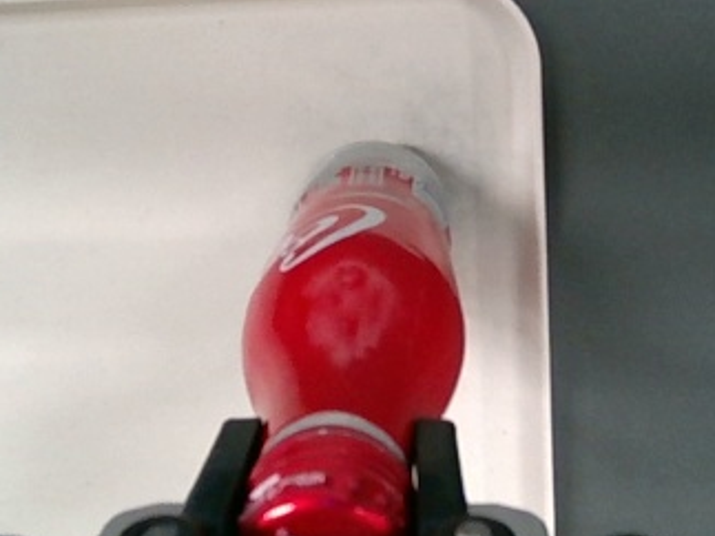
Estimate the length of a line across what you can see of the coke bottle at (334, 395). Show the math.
Real size ≈ 4.1 cm
Edges: (250, 394), (451, 398)
Apparent size = √((451 − 250)² + (398 − 394)²) = 201 px
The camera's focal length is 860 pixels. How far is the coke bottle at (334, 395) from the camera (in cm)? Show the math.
Distance = focal length × real size ÷ apparent size = 860 × 4.1 ÷ 201 = 17.5 cm
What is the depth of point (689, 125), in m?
0.295
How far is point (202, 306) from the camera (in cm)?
30.8
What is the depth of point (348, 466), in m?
0.122
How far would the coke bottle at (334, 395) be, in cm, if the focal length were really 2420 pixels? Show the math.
Distance = focal length × real size ÷ apparent size = 2420 × 4.1 ÷ 201 = 49.4 cm
